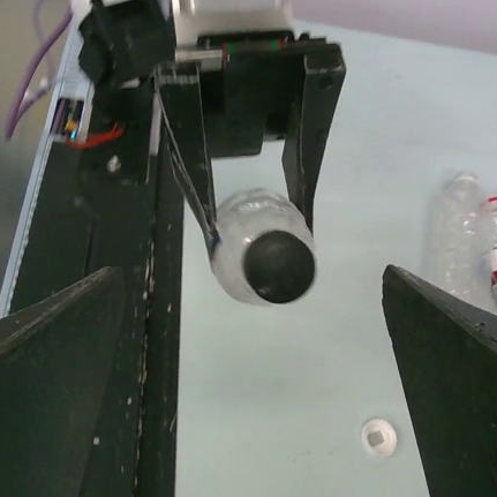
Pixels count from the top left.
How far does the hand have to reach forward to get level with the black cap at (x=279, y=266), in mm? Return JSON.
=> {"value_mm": 22}
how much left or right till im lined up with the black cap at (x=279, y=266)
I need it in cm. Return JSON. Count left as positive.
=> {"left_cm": -1.1}
